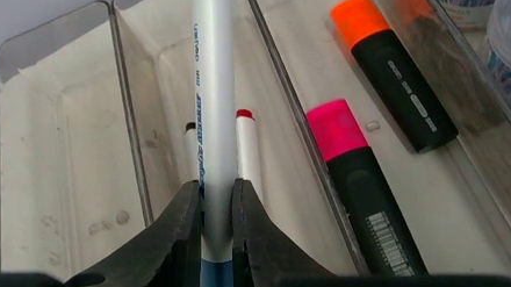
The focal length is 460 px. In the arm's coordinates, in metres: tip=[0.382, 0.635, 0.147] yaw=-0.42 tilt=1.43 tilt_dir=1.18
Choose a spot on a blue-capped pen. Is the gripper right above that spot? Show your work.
Blue-capped pen: at (214, 81)
Spot straight below the gripper: (219, 190)
Gap right in the image: about 0.004 m
Gap up in the image: about 0.027 m
Image right, in the arm's axes = (cos(yaw), sin(yaw)) = (cos(-0.42), sin(-0.42)) = (0.913, -0.408)
Image up, in the arm's axes = (-sin(yaw), cos(yaw)) = (0.408, 0.913)
Move = gap right * image right + gap up * image up = 0.004 * (0.913, -0.408) + 0.027 * (0.408, 0.913) = (0.015, 0.023) m
Goal = tip + move = (0.382, 0.635) + (0.015, 0.023) = (0.397, 0.658) m
Distance to move = sqrt(0.015^2 + 0.023^2) = 0.027 m
Lined up (within 0.02 m)? 0.027 >= 0.02, so no
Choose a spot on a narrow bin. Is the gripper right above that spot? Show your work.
Narrow bin: at (151, 112)
Spot straight below the gripper: (219, 190)
Gap right in the image: about -0.061 m
Gap up in the image: about 0.088 m
Image right, in the arm's axes = (cos(yaw), sin(yaw)) = (cos(-0.42), sin(-0.42)) = (0.913, -0.408)
Image up, in the arm's axes = (-sin(yaw), cos(yaw)) = (0.408, 0.913)
Move = gap right * image right + gap up * image up = -0.061 * (0.913, -0.408) + 0.088 * (0.408, 0.913) = (-0.020, 0.105) m
Goal = tip + move = (0.382, 0.635) + (-0.020, 0.105) = (0.362, 0.740) m
Distance to move = sqrt((-0.020)^2 + 0.105^2) = 0.107 m
Lined up (within 0.02 m)? 0.107 >= 0.02, so no
